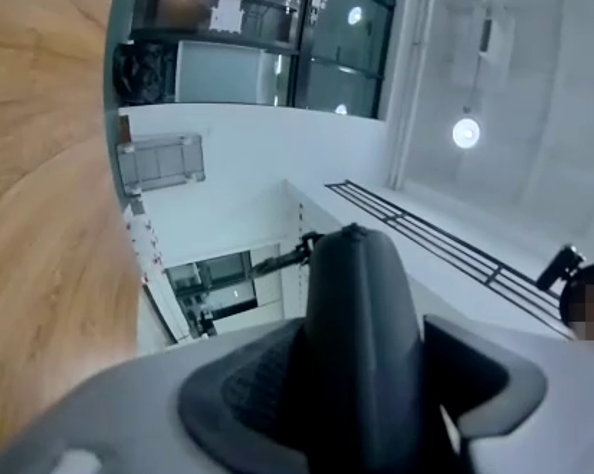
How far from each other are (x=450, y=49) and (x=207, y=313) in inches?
259.01

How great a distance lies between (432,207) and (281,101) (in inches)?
121.56

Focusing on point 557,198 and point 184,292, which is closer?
point 557,198

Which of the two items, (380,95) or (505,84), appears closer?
(505,84)

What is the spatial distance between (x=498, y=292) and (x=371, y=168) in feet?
10.129

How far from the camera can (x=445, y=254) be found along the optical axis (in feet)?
6.146

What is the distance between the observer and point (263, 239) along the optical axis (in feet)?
12.003

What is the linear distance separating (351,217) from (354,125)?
1.933 metres

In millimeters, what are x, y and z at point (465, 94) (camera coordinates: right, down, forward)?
(2603, -2344, 2338)

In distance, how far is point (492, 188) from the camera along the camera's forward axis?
243.8 cm

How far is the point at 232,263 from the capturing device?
13.123 ft

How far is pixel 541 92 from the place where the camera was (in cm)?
135.0

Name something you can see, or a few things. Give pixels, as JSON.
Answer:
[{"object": "case", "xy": [360, 339]}]

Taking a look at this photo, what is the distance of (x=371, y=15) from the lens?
2.446 metres

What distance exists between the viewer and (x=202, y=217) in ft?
10.101

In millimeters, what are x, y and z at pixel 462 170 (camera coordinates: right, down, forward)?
(2705, -1101, 2789)

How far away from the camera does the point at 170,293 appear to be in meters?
3.352

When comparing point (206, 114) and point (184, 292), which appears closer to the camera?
point (206, 114)
